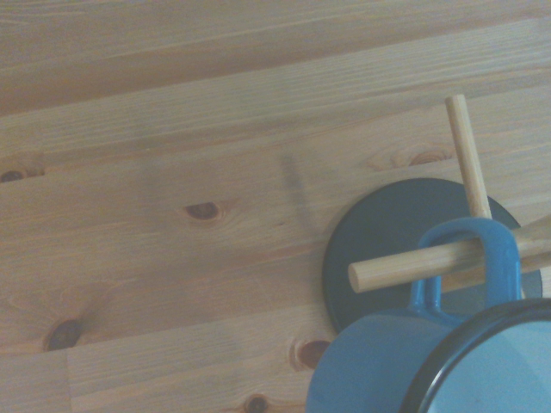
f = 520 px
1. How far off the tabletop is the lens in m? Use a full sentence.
The lens's height over the tabletop is 0.401 m.
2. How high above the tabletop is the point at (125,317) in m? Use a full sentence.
Measured up from the tabletop, the point at (125,317) is at 0.000 m.
